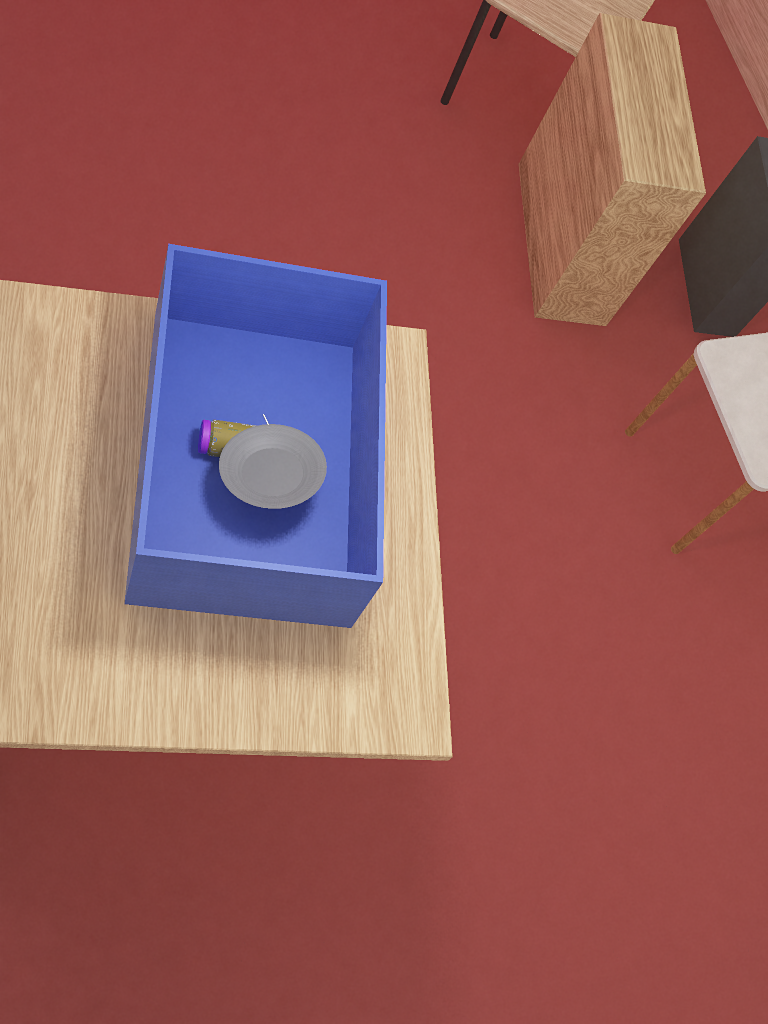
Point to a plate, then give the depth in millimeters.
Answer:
(272, 466), 2302 millimeters

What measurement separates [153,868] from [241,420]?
3.694ft

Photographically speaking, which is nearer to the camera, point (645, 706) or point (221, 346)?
point (221, 346)

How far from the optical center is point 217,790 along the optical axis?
9.916 ft

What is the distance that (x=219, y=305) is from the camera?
2.423m

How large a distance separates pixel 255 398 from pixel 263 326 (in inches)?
5.90

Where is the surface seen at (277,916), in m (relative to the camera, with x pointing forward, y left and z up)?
(2.937, 0.243, -0.923)

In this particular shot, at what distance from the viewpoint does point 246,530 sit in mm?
2319

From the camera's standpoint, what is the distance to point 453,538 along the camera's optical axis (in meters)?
3.475

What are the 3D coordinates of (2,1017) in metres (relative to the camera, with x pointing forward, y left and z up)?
(2.704, 0.801, -1.061)

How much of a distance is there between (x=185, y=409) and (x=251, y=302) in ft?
0.776

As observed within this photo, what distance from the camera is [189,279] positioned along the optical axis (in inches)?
92.55

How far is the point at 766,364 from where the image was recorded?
341.5 centimetres

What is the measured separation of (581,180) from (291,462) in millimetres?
1685

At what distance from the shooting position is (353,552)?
2.303m

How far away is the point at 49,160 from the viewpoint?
11.977 feet

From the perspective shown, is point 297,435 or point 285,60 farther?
point 285,60

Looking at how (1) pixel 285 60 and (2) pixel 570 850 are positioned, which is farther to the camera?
(1) pixel 285 60
